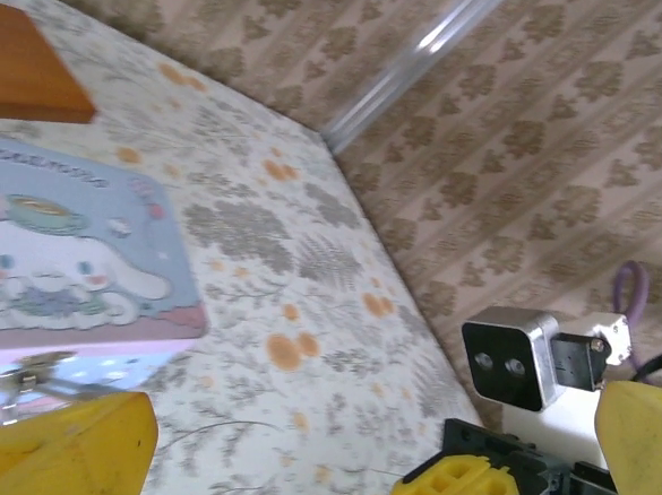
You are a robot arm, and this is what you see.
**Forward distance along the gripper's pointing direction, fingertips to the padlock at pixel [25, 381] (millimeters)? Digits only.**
88

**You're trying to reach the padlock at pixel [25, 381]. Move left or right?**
left

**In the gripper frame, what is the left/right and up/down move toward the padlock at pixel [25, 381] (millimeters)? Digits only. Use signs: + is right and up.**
(-163, -75)

